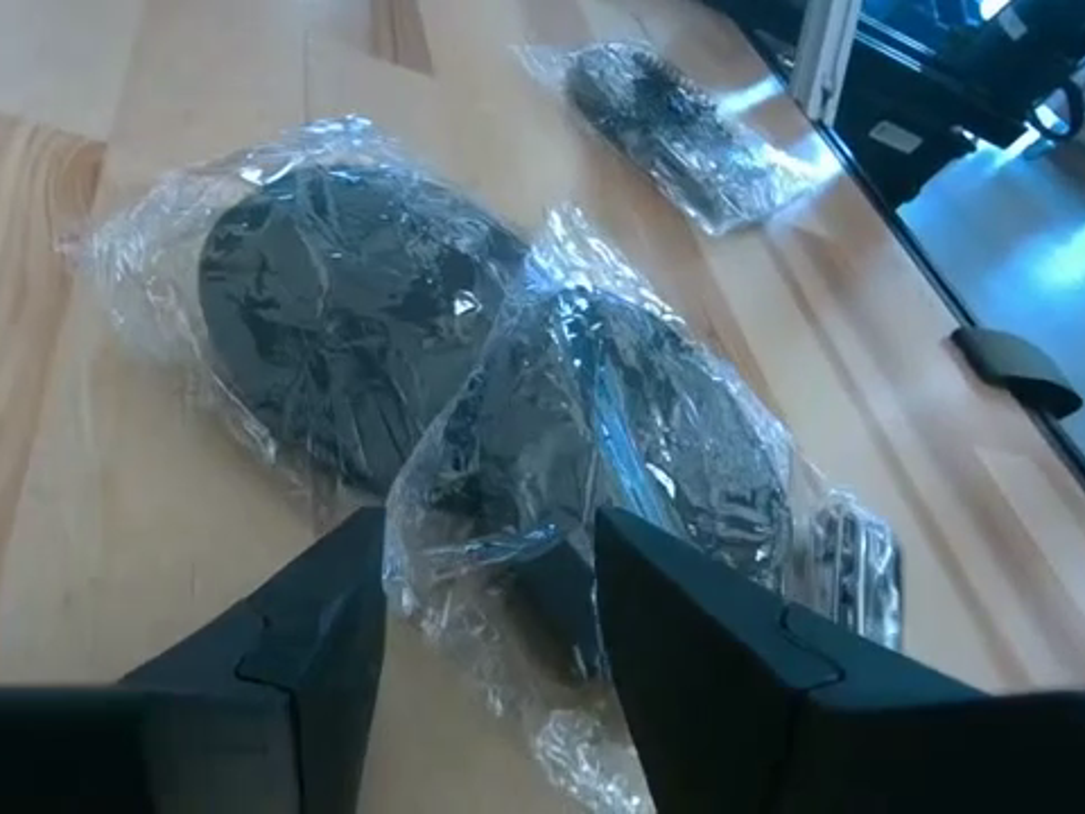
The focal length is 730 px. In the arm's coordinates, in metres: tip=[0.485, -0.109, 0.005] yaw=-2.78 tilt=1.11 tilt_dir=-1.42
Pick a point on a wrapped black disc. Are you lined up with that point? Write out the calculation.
Wrapped black disc: at (625, 453)
Spot straight below the gripper: (486, 560)
Offset right in the picture ≈ 0.021 m
Offset up in the picture ≈ 0.018 m
Picture right, in the arm's axes = (cos(yaw), sin(yaw)) = (cos(-2.78), sin(-2.78)) = (-0.935, -0.354)
Picture up, in the arm's axes = (-sin(yaw), cos(yaw)) = (0.354, -0.935)
Move = offset right × picture right + offset up × picture up = 0.021 × (-0.935, -0.354) + 0.018 × (0.354, -0.935) = (-0.013, -0.024) m
Target = tip + move = (0.485, -0.109) + (-0.013, -0.024) = (0.472, -0.133) m
Distance to move = √((-0.013)² + (-0.024)²) = 0.027 m
Lined up (within 0.02 m)? 0.027 ≥ 0.02, so no
